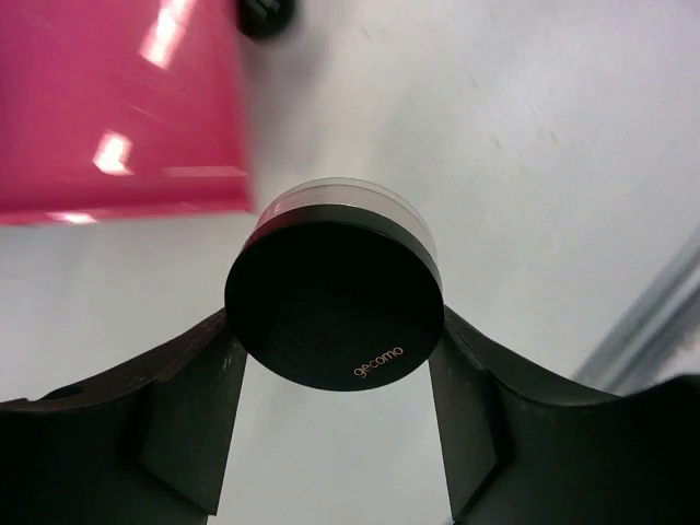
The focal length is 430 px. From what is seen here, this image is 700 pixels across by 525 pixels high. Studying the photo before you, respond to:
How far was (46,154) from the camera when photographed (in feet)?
0.916

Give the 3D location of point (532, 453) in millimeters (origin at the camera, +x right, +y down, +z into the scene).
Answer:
(26, 26, 61)

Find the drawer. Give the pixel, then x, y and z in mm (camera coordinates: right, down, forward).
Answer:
(109, 109), at (-157, -102, 273)

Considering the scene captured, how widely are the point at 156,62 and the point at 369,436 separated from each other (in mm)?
300

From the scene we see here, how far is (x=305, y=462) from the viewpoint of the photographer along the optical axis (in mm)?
342

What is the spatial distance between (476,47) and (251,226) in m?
0.182

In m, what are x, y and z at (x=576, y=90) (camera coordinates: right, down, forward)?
(0.134, -0.107, 0.253)

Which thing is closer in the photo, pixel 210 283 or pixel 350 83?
pixel 350 83

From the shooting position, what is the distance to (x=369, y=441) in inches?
13.06

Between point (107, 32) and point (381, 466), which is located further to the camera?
point (381, 466)

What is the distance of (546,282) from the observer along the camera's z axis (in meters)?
0.286

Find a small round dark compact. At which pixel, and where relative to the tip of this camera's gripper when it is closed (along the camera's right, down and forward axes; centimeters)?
(334,292), offset (0.1, -1.0, -3.5)

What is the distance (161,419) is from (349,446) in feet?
0.911

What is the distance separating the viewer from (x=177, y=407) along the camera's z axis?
0.294ft

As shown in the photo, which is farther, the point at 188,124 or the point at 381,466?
the point at 381,466

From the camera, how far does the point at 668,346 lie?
0.289 m

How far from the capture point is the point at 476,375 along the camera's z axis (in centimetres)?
8.7

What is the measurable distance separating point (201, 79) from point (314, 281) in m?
0.214

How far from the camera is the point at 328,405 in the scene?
0.326 metres
